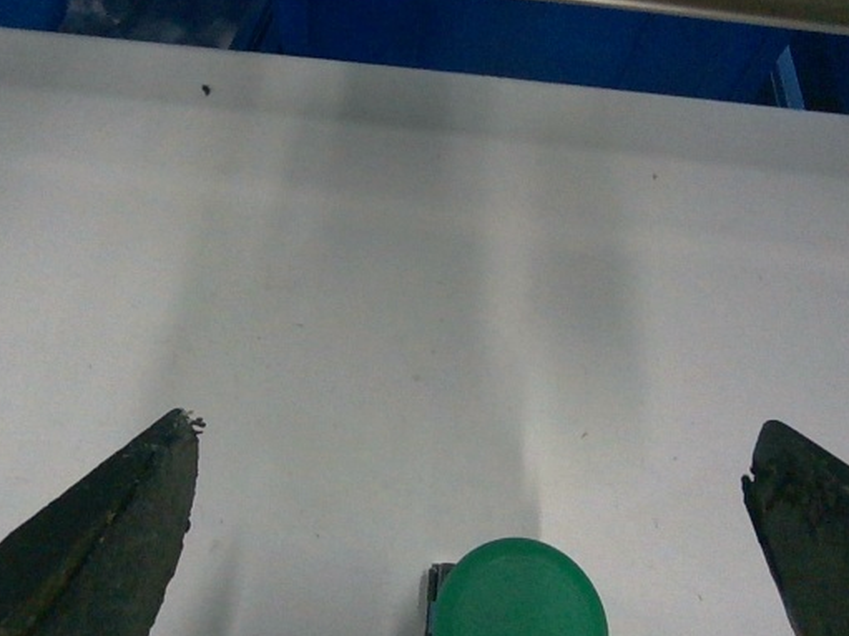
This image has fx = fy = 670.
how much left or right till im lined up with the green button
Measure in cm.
Right: 1.4 centimeters.
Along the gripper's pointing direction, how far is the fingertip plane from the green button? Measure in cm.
1.1 centimeters.
